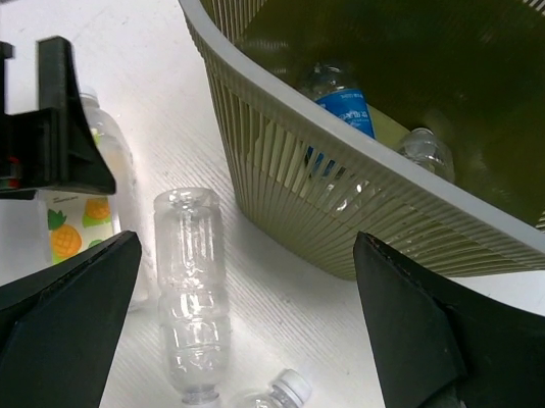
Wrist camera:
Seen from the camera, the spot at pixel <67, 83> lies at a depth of 262 mm.
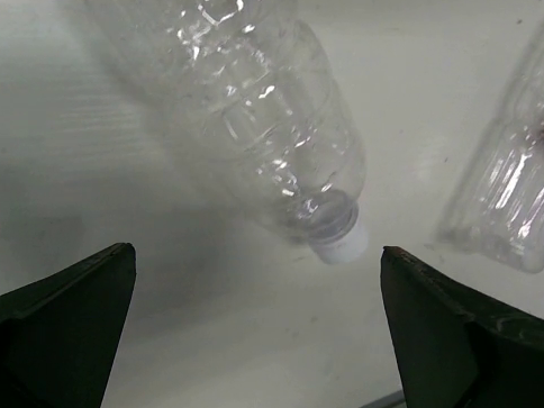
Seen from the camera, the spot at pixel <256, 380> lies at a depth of 288 mm.
